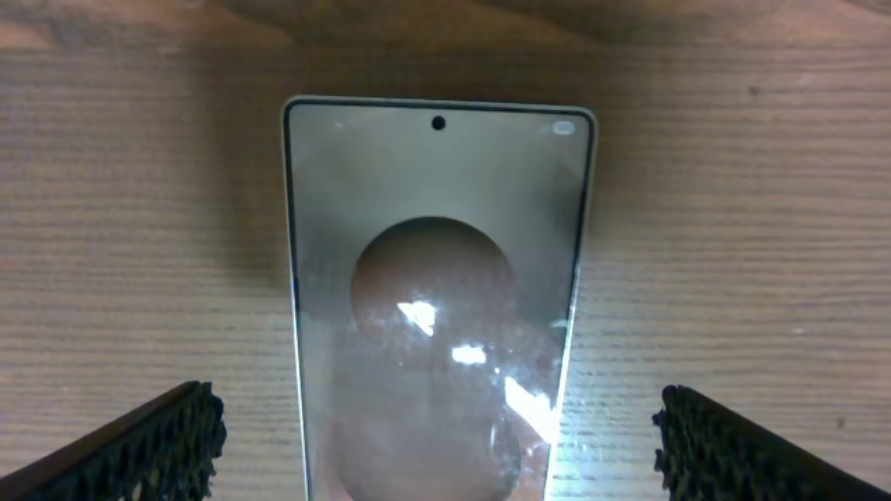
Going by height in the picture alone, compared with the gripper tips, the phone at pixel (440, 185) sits higher.
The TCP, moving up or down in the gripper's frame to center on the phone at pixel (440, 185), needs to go 4 centimeters up.
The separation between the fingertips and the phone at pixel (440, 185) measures 6 centimeters.
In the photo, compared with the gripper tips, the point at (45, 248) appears higher.
